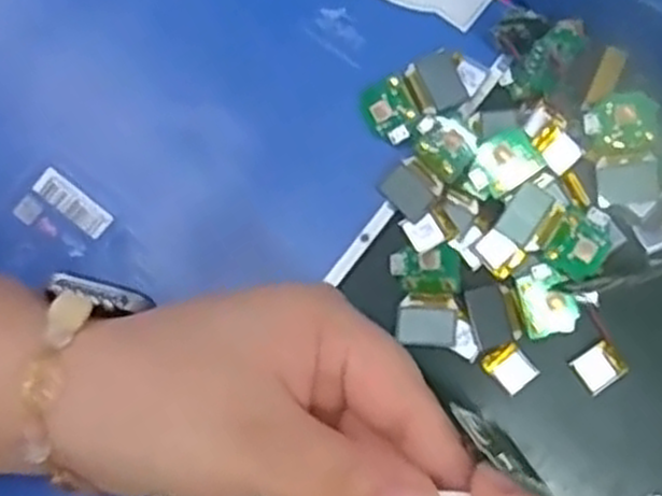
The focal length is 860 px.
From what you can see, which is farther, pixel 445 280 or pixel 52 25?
pixel 52 25

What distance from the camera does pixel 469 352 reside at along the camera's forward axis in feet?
1.027

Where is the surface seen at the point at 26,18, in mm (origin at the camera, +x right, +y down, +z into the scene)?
(-122, -92, 347)

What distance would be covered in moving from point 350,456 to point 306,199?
12.0 centimetres

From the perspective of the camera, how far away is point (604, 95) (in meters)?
0.307

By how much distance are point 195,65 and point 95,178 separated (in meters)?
0.058

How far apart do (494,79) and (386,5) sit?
2.02 inches

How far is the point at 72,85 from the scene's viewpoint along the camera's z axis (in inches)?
13.38

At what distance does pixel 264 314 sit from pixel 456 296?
94 millimetres

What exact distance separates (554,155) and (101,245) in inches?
6.76

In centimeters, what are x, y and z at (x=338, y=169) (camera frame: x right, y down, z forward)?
(0.3, -3.0, 32.3)

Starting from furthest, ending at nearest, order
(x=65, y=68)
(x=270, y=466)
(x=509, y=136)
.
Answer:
(x=65, y=68) > (x=509, y=136) > (x=270, y=466)

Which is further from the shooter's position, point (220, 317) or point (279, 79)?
point (279, 79)

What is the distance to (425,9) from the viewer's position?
0.332m

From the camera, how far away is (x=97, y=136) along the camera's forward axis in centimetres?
33.5

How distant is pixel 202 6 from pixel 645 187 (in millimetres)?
182

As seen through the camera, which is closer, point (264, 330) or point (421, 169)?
point (264, 330)

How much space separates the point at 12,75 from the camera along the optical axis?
0.344m

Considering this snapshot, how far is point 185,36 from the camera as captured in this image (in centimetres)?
33.7

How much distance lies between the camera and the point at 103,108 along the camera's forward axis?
33.6 centimetres

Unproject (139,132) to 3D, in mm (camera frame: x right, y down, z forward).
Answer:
(-74, -45, 334)

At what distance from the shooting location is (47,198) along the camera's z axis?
33.1cm

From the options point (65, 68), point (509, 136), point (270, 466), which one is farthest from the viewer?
point (65, 68)
